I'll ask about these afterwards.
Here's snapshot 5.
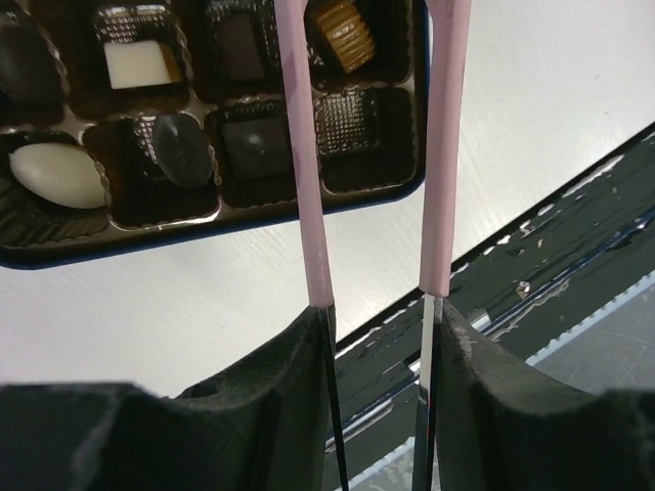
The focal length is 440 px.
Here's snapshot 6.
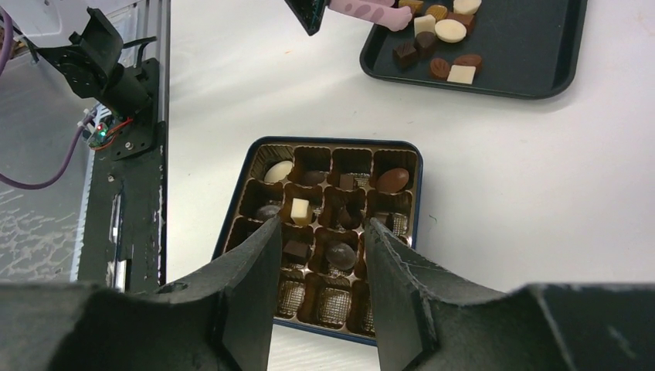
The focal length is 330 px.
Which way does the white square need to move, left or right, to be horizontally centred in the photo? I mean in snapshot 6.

left

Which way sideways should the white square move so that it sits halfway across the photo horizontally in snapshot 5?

right

